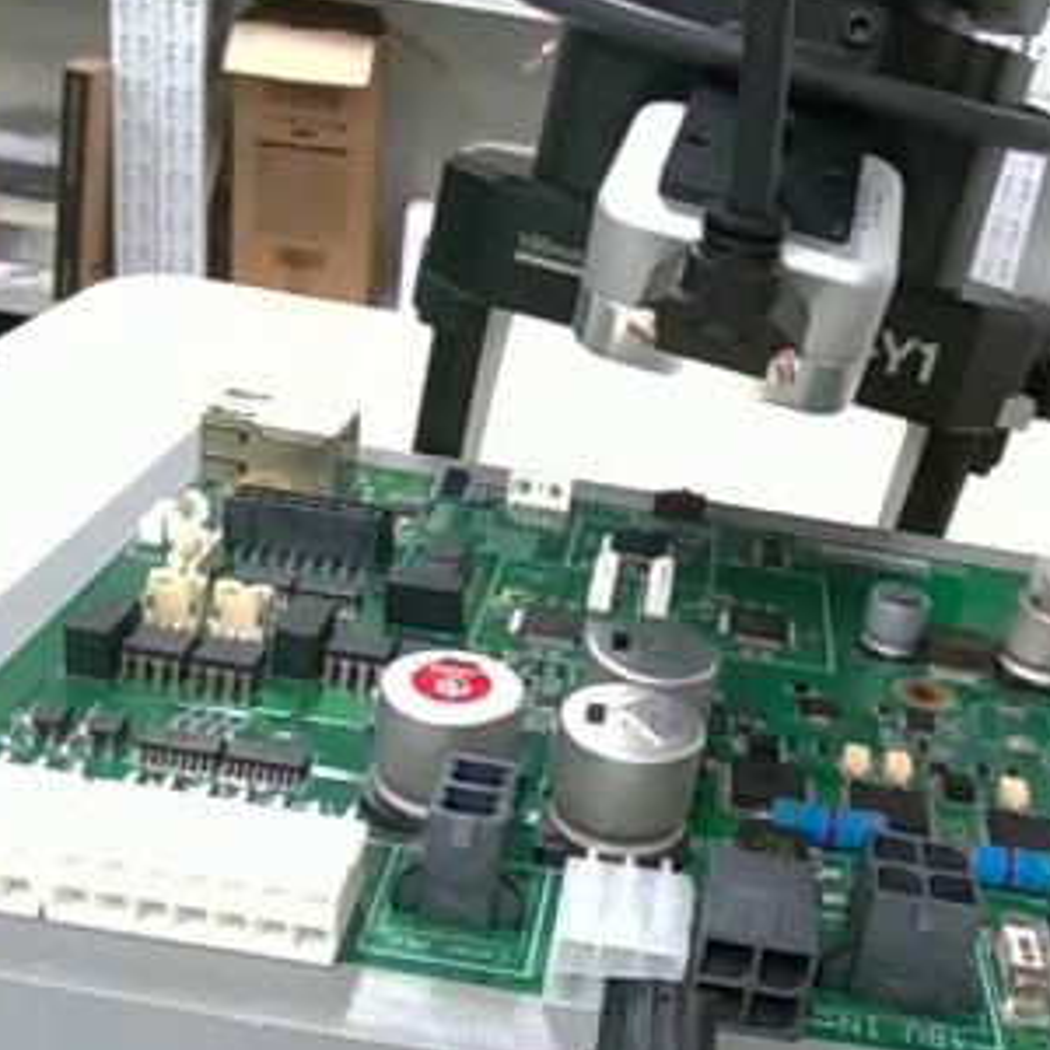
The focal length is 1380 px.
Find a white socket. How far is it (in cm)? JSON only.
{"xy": [631, 929], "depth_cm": 14.2}
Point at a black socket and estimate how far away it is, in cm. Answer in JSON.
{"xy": [761, 936], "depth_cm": 13.8}
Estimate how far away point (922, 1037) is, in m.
0.146
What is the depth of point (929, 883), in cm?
14.9
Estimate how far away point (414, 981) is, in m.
0.143
